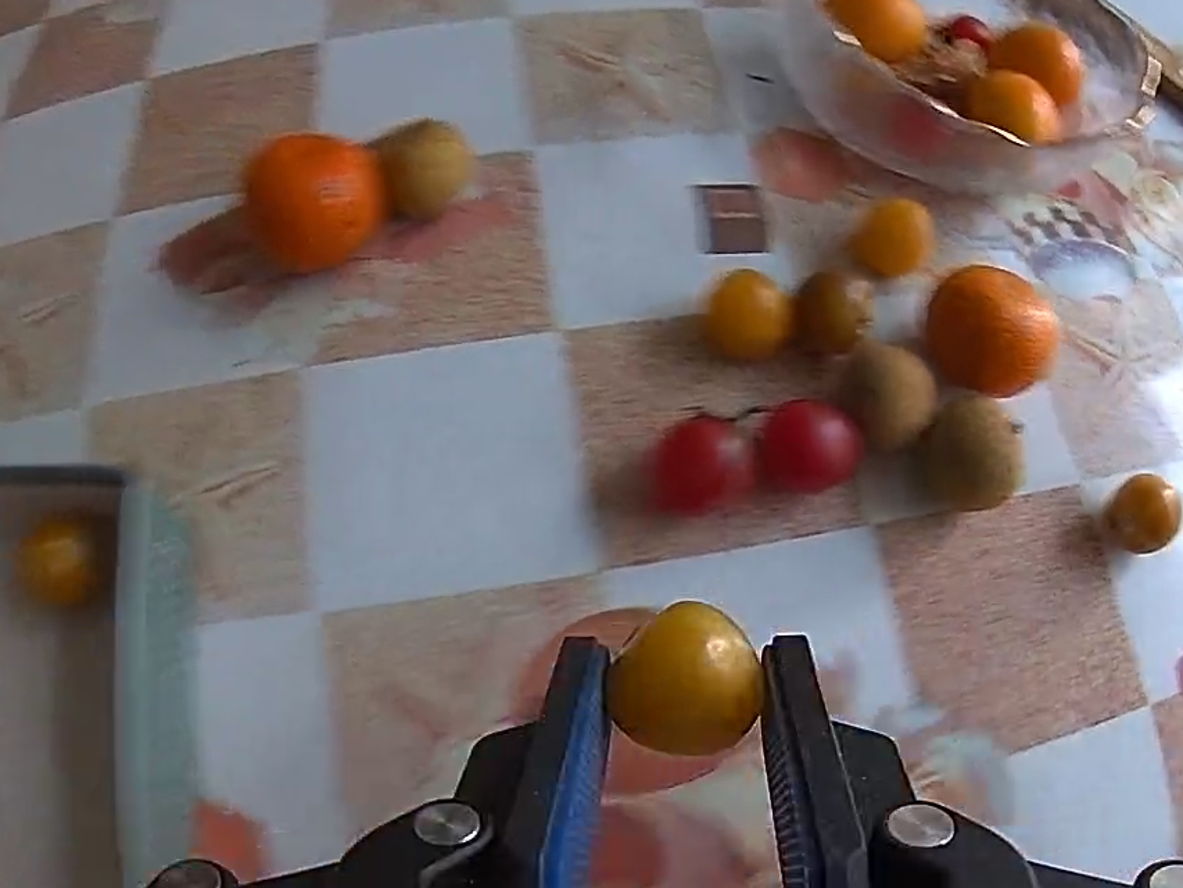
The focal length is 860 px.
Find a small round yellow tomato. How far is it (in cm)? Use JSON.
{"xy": [689, 673], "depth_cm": 11.0}
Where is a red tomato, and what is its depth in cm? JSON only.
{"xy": [805, 448], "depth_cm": 19.3}
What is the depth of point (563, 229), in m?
0.229
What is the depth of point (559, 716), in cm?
9.8
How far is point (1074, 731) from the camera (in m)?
0.190
